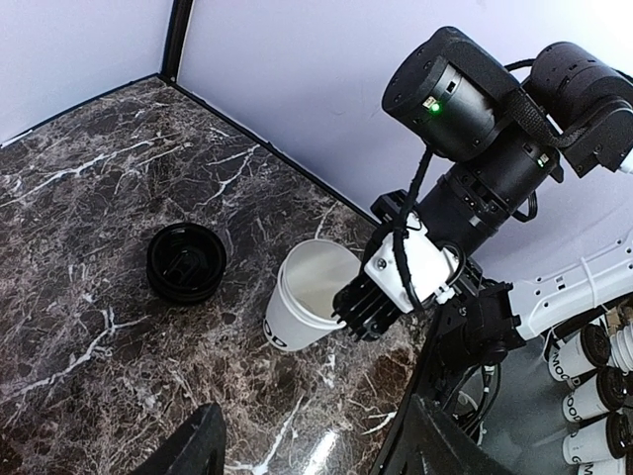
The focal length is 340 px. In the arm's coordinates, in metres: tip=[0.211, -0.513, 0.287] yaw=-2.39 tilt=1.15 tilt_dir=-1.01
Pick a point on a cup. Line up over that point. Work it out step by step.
Cup: at (319, 266)
Where the gripper would land: (214, 454)
Error right in the picture ≈ 0.073 m
Error up in the picture ≈ 0.177 m
Picture right, in the arm's axes = (cos(yaw), sin(yaw)) = (cos(-2.39), sin(-2.39)) = (-0.731, -0.683)
Picture up, in the arm's axes = (-sin(yaw), cos(yaw)) = (0.683, -0.731)
Move = error right * picture right + error up * picture up = 0.073 * (-0.731, -0.683) + 0.177 * (0.683, -0.731) = (0.068, -0.179) m
New position = tip + move = (0.211, -0.513) + (0.068, -0.179) = (0.279, -0.692) m
Length of the move = sqrt(0.068^2 + (-0.179)^2) = 0.191 m
Lined up before moving (within 0.02 m)? 0.191 >= 0.02, so no
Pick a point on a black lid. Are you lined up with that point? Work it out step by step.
Black lid: at (185, 252)
Where the gripper would land: (214, 454)
Error right in the picture ≈ -0.063 m
Error up in the picture ≈ 0.209 m
Picture right, in the arm's axes = (cos(yaw), sin(yaw)) = (cos(-2.39), sin(-2.39)) = (-0.731, -0.683)
Picture up, in the arm's axes = (-sin(yaw), cos(yaw)) = (0.683, -0.731)
Move = error right * picture right + error up * picture up = -0.063 * (-0.731, -0.683) + 0.209 * (0.683, -0.731) = (0.189, -0.110) m
New position = tip + move = (0.211, -0.513) + (0.189, -0.110) = (0.400, -0.623) m
Length of the move = sqrt(0.189^2 + (-0.110)^2) = 0.219 m
Lined up (within 0.02 m)? 0.219 >= 0.02, so no
